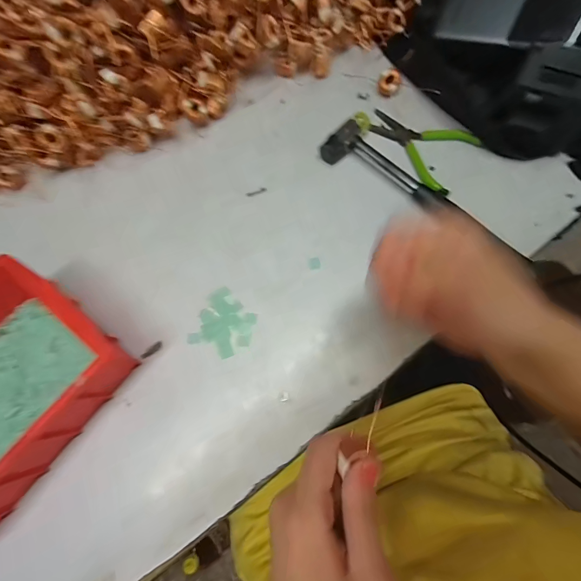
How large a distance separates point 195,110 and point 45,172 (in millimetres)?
177

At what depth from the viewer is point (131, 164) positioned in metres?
0.34

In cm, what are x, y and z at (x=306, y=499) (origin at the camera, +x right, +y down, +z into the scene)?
(0.9, 11.2, 16.6)

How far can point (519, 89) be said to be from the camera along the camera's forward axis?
0.27 metres

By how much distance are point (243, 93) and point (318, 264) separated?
0.752ft

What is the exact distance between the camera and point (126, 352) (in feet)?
0.92

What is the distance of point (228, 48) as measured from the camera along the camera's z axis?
1.075 ft

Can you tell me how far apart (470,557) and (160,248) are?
1.166ft

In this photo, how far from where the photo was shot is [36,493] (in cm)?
25.7

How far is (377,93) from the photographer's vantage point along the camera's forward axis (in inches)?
13.77

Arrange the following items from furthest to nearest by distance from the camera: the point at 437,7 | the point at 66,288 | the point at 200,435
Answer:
the point at 437,7
the point at 66,288
the point at 200,435

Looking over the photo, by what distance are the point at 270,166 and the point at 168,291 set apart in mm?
168

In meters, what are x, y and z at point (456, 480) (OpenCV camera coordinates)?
(0.152, 0.174, 0.284)

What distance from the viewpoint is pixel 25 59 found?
0.27 metres

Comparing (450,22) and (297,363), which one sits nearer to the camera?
(297,363)

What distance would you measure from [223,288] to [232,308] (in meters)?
0.02

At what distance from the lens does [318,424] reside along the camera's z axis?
26.2cm

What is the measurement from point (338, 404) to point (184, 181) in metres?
0.28

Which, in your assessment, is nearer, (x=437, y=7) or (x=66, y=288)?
(x=66, y=288)

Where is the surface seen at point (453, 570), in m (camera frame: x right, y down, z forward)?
(0.107, 0.184, 0.204)

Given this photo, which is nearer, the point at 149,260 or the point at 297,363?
the point at 297,363

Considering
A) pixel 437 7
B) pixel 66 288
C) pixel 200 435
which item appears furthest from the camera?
pixel 437 7

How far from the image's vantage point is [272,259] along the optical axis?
30.2 centimetres
